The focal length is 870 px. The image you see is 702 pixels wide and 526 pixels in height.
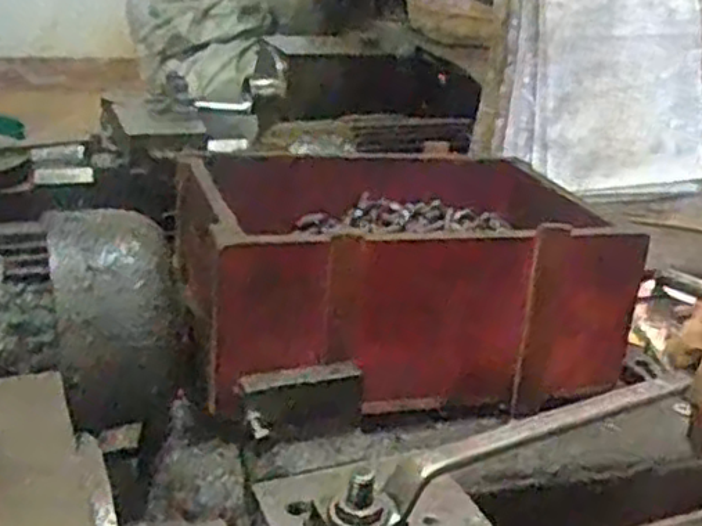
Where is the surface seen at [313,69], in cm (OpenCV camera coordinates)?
(-5.9, -30.6, 138.7)

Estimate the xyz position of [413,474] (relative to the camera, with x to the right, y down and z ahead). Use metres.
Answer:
(0.029, 0.098, 0.404)

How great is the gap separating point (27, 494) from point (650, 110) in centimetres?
87.5

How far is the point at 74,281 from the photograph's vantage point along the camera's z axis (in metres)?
0.629

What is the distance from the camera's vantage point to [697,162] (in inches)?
40.84

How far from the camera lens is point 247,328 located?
65.0cm

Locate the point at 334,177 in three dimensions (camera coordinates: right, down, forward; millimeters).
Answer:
(-17, -87, 889)

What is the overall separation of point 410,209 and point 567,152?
0.845ft

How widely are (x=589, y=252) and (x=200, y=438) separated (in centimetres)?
34.0

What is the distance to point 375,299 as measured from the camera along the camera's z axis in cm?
65.1

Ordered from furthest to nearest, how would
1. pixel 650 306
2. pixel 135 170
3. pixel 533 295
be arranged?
pixel 135 170 → pixel 650 306 → pixel 533 295

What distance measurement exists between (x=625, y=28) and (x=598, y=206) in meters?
0.206

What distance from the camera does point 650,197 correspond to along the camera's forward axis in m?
1.049

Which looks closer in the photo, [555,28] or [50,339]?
[50,339]

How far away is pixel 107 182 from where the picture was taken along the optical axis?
127.0 cm

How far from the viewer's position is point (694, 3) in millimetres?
1018

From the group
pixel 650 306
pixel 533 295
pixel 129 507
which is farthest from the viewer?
pixel 650 306

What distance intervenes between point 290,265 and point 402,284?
85 millimetres

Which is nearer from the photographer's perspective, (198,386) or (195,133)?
(198,386)

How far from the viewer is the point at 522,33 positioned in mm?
960

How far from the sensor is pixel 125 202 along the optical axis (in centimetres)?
126.1

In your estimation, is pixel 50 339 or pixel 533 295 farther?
pixel 533 295

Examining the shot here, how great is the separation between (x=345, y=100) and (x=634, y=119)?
53.2 cm
